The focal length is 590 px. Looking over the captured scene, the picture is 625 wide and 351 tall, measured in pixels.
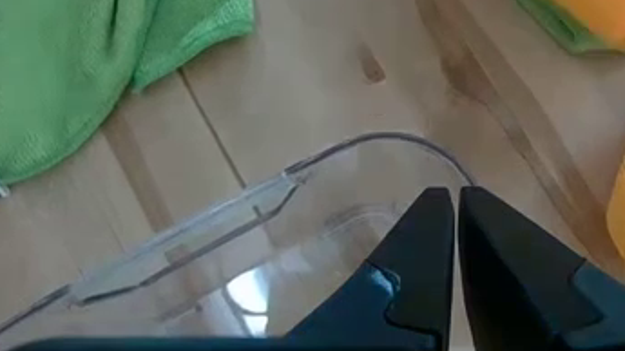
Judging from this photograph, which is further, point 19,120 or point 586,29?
point 19,120

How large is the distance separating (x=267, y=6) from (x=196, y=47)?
0.042 m

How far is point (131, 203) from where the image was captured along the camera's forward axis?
0.293 meters

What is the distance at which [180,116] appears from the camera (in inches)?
11.69

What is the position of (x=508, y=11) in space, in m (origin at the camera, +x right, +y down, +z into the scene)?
(0.101, -0.085, 0.290)

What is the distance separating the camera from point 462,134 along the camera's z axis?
11.14 inches

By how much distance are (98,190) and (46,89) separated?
0.053 m

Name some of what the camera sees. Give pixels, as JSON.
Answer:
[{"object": "see-through basket", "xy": [225, 230]}]

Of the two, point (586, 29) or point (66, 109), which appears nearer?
point (586, 29)

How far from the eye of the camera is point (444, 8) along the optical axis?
0.293 meters

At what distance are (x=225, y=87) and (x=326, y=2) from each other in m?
0.067

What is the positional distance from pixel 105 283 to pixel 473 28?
0.696 ft

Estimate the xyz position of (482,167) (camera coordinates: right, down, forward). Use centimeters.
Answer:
(8.3, -0.4, 28.0)

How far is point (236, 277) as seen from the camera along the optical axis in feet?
0.928

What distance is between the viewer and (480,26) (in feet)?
0.952

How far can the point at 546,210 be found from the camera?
0.899 ft

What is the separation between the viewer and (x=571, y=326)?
0.192ft
